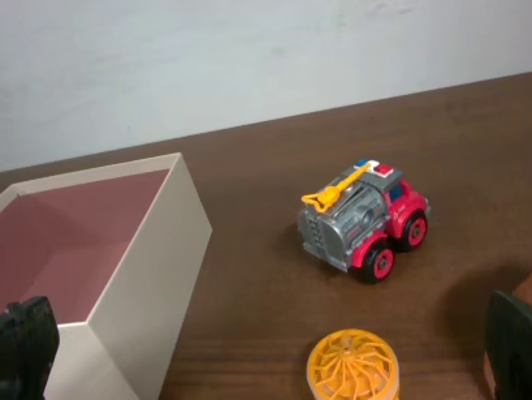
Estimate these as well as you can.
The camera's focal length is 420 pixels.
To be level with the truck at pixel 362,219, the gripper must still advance 0.18 metres.
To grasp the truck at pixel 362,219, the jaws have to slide right.
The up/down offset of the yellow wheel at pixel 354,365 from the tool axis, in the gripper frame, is 0.13 metres down.
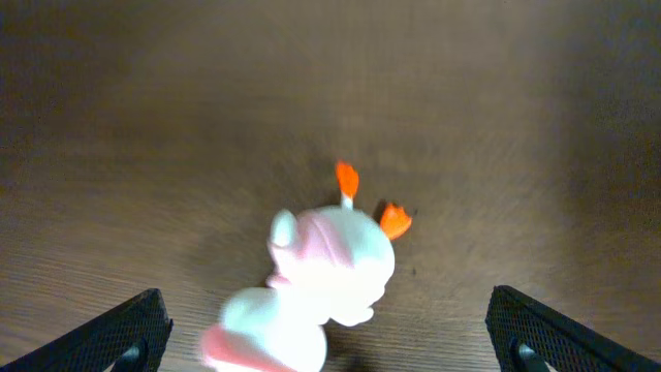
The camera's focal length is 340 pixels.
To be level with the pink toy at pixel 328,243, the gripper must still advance 0.05 metres.
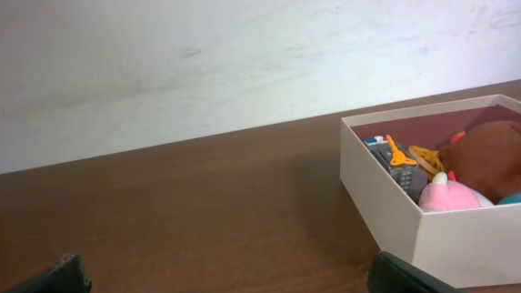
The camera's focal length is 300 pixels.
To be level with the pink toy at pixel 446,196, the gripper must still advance 0.17 metres.
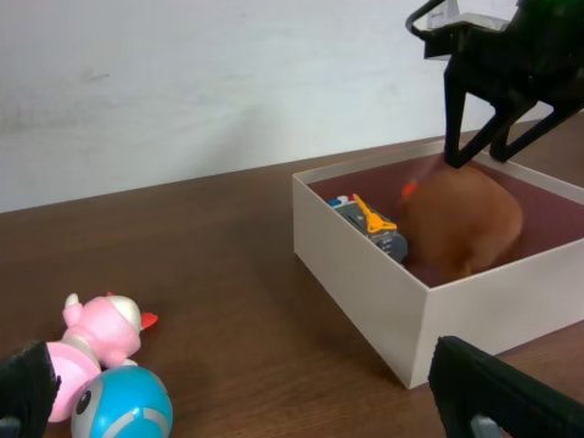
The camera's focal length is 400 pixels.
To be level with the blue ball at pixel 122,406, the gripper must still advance 0.08 metres.
